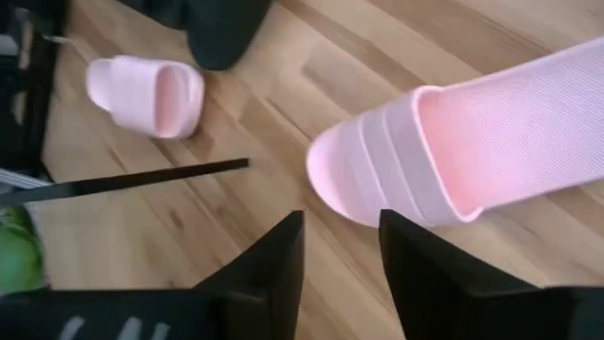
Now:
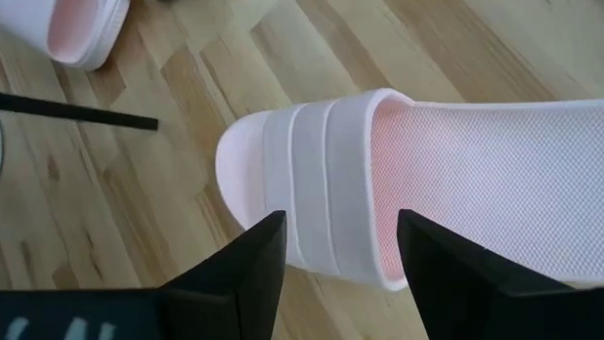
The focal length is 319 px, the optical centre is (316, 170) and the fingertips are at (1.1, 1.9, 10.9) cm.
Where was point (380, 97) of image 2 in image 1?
[418, 93]
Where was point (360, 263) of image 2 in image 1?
[439, 211]
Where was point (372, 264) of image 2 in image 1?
[448, 208]
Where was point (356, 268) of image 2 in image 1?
[437, 214]
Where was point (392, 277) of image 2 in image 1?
[464, 212]
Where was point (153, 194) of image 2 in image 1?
[261, 215]
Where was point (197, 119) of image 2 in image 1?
[279, 149]
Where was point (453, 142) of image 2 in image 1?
[481, 108]
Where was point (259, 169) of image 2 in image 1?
[345, 171]
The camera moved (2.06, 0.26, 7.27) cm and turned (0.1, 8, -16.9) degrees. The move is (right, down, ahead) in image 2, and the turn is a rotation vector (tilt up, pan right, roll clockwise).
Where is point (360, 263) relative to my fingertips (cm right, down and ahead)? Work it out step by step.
In image 1: (439, 211)
Lens distortion: small
With the camera's turn undone = (439, 211) rotated by (-0.1, -8, 16.9) degrees = (374, 236)
Shift in y = 236 − 263 = -27 px
Pixels from centre = 236 − 170 = 66 px
Depth = (focal length × move down − pixels from centre × move ahead) ÷ shift = (319 × 0.26 − 66 × 7.27) ÷ (-27) = (82.94 − 479.82) ÷ (-27) = -396.88 ÷ (-27) = 14.7 cm
Right of the camera = (x − centre x) × depth ÷ focal length = (360 − 316) × 14.7 ÷ 319 = 2.0 cm
Down from the camera = (y − centre y) × depth ÷ focal length = (263 − 170) × 14.7 ÷ 319 = 4.3 cm
Offset = (right, down, depth) − fingertips = (2.0, 4.3, 14.7) − (1.1, 1.9, 10.9) = (0.9, 2.4, 3.8) cm
Would closing now pinch that exact spot? no
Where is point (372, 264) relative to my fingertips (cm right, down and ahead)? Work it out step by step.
In image 1: (448, 208)
Lens distortion: small
With the camera's turn undone = (448, 208) rotated by (-0.1, -8, 16.9) degrees = (383, 236)
Shift in y = 236 − 264 = -28 px
Pixels from centre = 236 − 170 = 66 px
Depth = (focal length × move down − pixels from centre × move ahead) ÷ shift = (319 × 0.26 − 66 × 7.27) ÷ (-28) = (82.94 − 479.82) ÷ (-28) = -396.88 ÷ (-28) = 14.2 cm
Right of the camera = (x − centre x) × depth ÷ focal length = (372 − 316) × 14.2 ÷ 319 = 2.5 cm
Down from the camera = (y − centre y) × depth ÷ focal length = (264 − 170) × 14.2 ÷ 319 = 4.2 cm
Offset = (right, down, depth) − fingertips = (2.5, 4.2, 14.2) − (1.1, 1.9, 10.9) = (1.4, 2.3, 3.3) cm
Would closing now pinch that exact spot? no
